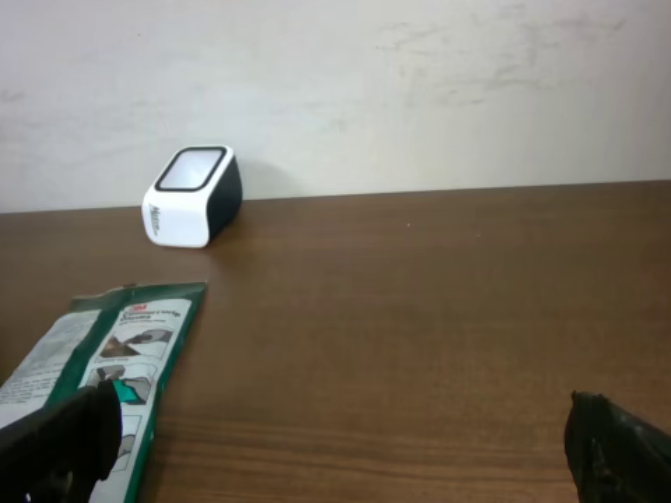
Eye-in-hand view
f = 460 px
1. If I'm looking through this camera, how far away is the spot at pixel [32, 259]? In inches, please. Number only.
22
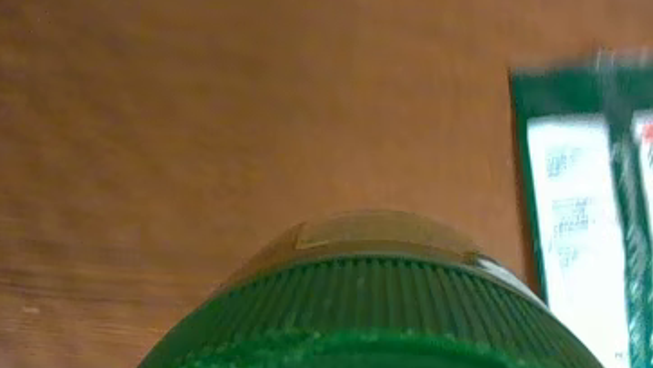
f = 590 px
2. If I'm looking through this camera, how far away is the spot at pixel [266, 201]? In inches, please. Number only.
15
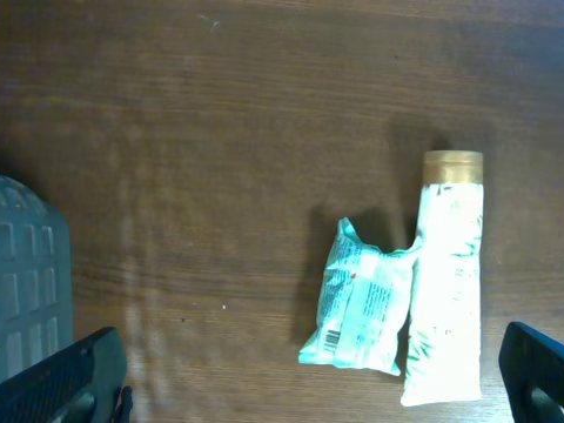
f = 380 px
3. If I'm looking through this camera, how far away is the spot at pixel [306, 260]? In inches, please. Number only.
13
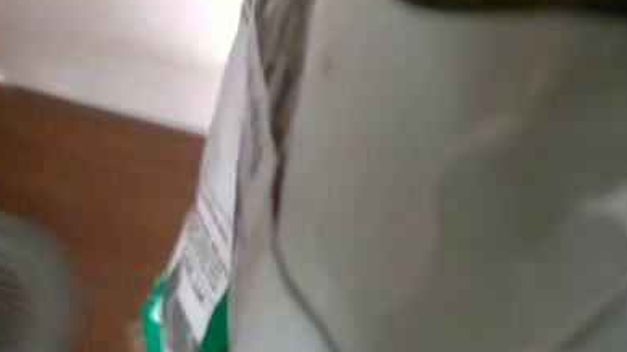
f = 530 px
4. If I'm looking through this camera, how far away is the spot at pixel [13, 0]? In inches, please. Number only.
23
